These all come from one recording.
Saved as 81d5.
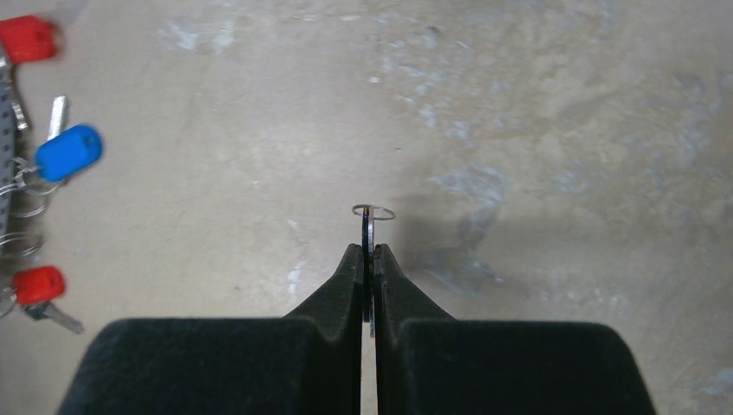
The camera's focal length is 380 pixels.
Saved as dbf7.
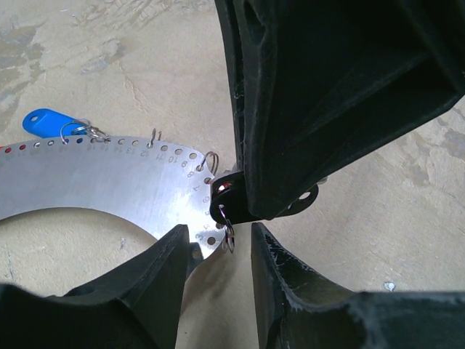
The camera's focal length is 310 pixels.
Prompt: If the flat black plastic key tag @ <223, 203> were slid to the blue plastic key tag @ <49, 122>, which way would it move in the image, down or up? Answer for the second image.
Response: up

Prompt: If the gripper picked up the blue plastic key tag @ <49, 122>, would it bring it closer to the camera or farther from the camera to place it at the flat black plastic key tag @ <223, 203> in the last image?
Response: closer

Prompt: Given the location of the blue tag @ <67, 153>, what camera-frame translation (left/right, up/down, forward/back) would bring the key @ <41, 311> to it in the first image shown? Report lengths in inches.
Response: right 2.1 in, up 3.9 in and back 1.7 in

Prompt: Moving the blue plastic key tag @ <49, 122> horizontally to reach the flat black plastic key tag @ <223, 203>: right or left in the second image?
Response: right

